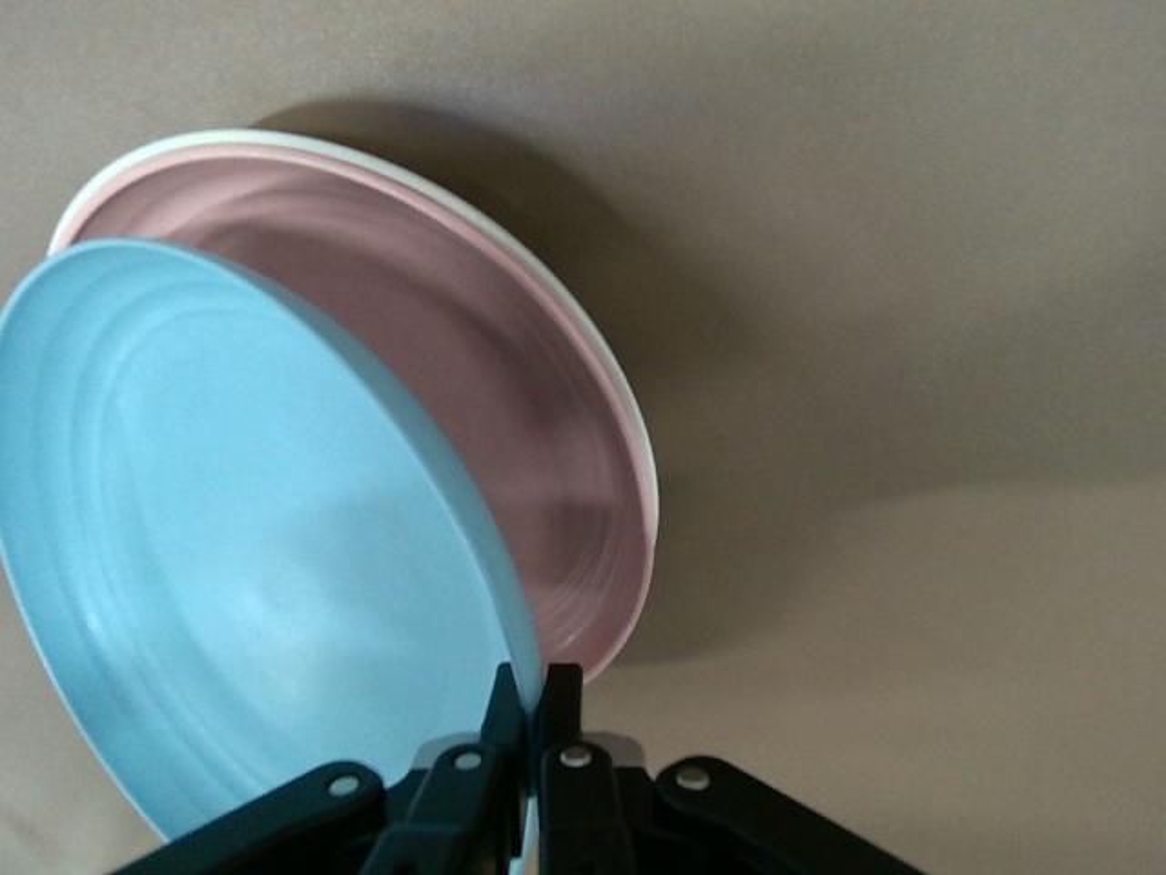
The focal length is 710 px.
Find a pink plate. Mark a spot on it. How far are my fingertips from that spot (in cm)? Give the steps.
Where the fingertips would meet: pixel (541, 697), depth ≈ 16.4 cm
Pink plate: pixel (529, 438), depth ≈ 19.9 cm
Ahead = object depth − fingertip depth = 19.9 − 16.4 = 3.5 cm
Right of the fingertips ≈ -0.6 cm
Down from the fingertips ≈ -6.0 cm
Straight-line distance = √(ahead² + right² + down²) = √(3.5² + (-0.6)² + (-6.0)²) = 7.0 cm
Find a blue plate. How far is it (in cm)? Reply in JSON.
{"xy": [237, 545], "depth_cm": 18.4}
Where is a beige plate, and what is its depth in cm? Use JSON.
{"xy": [620, 380], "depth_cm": 16.7}
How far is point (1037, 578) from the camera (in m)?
0.200
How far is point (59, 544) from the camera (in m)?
0.193
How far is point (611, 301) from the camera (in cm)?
18.4
